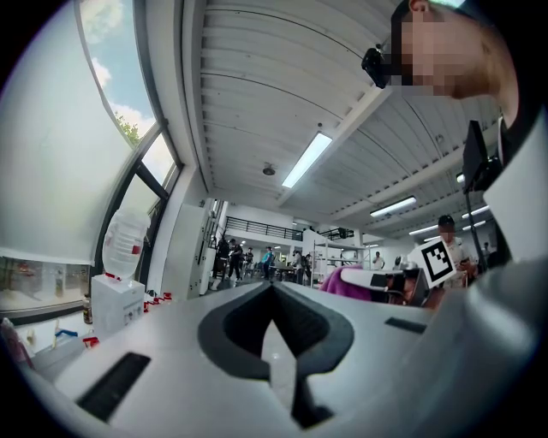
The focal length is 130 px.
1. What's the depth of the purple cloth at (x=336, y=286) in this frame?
20.2 centimetres
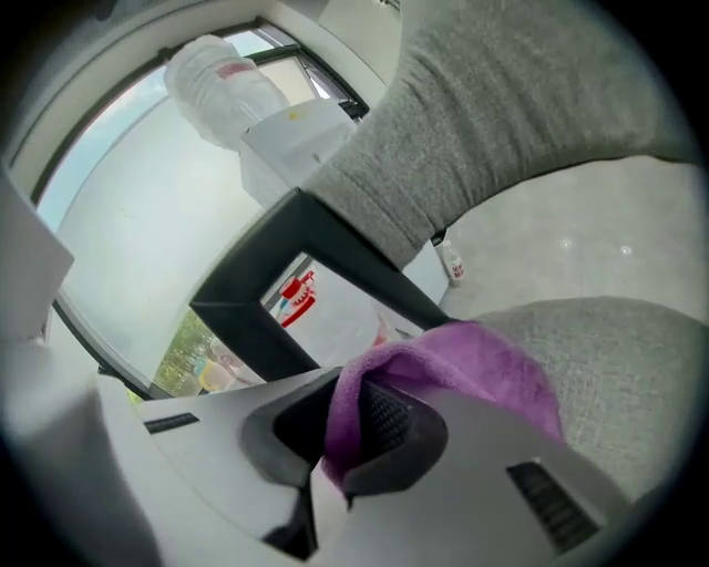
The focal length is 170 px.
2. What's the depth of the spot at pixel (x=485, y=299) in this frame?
55.7 centimetres
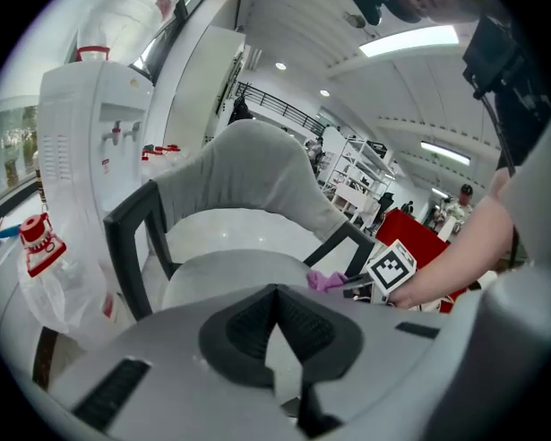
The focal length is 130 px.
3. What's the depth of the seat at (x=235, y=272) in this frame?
32.1 centimetres
